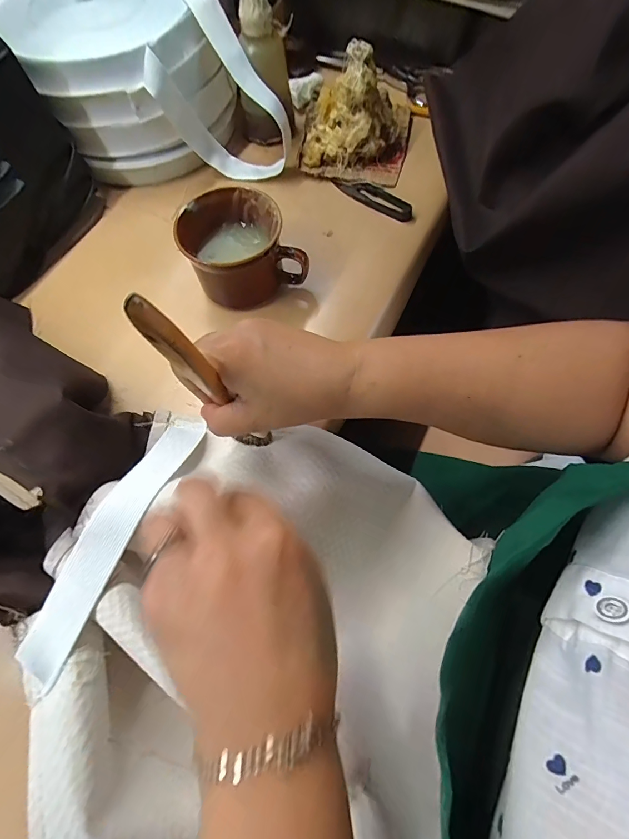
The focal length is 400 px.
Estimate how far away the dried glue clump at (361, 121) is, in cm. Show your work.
Endpoints: (354, 38), (354, 181)
Actual span ≈ 14.7 cm
Apparent span = 181 - 38 = 143 px
Depth = focal length * actual span / apparent span = 400 * 14.7 / 143 = 41.1 cm
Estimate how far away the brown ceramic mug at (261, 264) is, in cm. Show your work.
Endpoints: (207, 192), (271, 301)
Actual span ≈ 11.1 cm
Apparent span = sqrt((271 - 207)^2 + (301 - 192)^2) = 126 px
Depth = focal length * actual span / apparent span = 400 * 11.1 / 126 = 35.2 cm
